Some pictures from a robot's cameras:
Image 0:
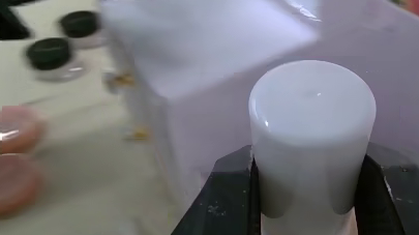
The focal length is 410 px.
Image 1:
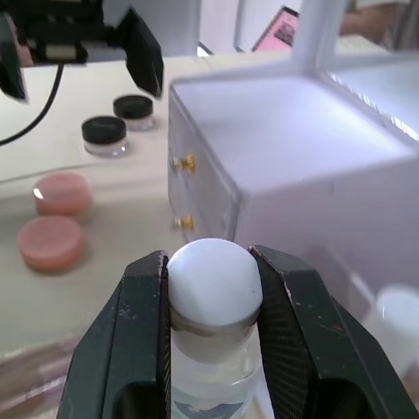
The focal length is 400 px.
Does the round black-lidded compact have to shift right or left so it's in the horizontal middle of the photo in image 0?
right
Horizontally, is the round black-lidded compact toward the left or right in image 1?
left
